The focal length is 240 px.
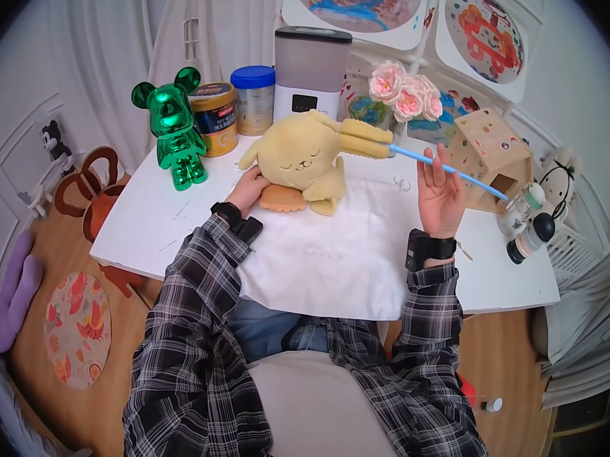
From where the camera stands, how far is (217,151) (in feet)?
1.849

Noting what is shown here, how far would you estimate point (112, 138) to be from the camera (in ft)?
3.665

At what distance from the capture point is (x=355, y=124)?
31.4cm

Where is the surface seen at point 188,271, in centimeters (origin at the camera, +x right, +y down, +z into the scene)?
(-18.1, 6.6, 32.7)

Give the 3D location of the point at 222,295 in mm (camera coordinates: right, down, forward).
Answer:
(-140, 113, 368)

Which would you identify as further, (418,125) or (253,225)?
(418,125)

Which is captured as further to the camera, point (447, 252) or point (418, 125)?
point (418, 125)

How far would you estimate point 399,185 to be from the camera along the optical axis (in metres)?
0.560

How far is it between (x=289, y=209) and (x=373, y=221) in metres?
0.182

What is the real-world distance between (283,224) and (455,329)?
0.387 m

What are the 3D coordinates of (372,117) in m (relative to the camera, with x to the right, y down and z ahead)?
(0.264, -0.433, 0.813)

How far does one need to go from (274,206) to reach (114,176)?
44.69 inches

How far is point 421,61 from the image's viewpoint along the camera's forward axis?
0.583 m

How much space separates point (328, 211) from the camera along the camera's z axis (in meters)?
0.475

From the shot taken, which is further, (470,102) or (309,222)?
(470,102)

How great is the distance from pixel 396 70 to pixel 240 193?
18.33 inches

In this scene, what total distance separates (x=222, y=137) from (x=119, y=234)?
347 mm

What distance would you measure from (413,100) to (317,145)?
27.6cm

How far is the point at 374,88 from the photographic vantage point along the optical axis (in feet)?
1.443

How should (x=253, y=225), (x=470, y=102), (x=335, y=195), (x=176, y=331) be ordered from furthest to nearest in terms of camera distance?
(x=470, y=102) > (x=335, y=195) > (x=253, y=225) > (x=176, y=331)

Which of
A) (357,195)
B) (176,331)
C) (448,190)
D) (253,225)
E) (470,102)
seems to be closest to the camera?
(176,331)

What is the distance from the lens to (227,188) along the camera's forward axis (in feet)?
1.733

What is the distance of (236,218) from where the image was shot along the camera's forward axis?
1.331 feet
